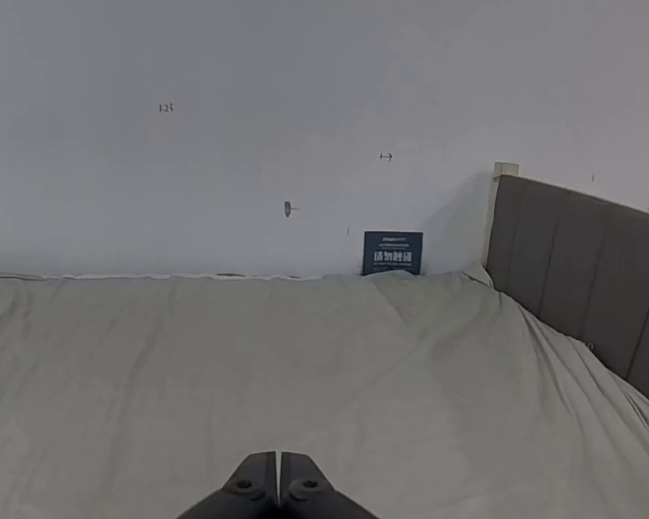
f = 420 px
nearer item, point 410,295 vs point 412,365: Point 412,365.
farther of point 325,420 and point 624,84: Point 624,84.
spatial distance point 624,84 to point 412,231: 95.5 cm.
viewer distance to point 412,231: 122.7 cm.
